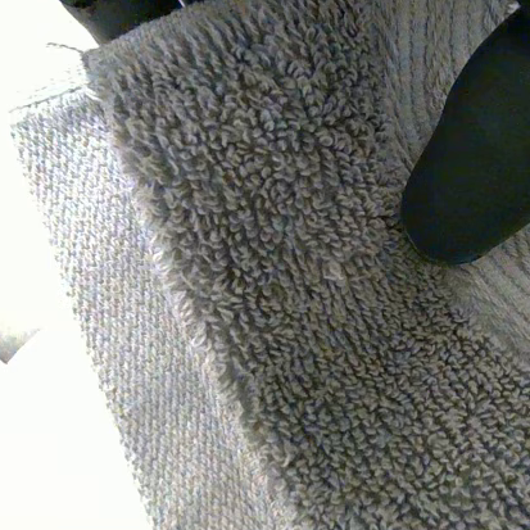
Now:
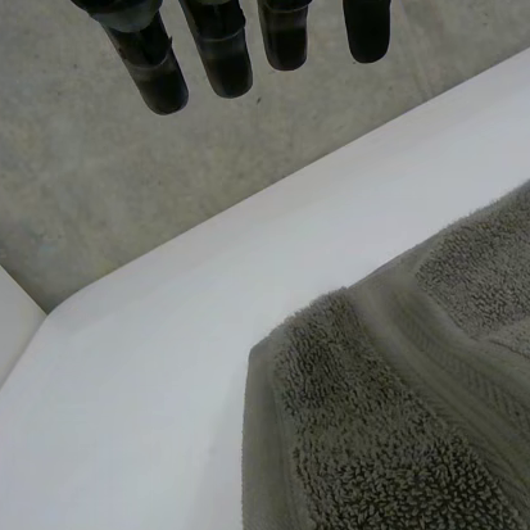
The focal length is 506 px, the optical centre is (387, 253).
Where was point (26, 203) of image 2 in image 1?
out of view
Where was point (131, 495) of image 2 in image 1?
out of view
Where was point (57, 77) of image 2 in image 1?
out of view
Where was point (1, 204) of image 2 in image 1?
out of view
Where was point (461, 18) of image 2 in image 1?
out of view
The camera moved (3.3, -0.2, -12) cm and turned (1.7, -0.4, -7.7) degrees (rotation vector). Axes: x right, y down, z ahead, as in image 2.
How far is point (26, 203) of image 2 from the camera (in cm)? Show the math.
Same point in image 1: out of view, so can't triangulate
Estimated depth ≈ 58.9 cm
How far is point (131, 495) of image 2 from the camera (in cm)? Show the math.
Same point in image 1: out of view, so can't triangulate
Estimated depth ≈ 25.4 cm
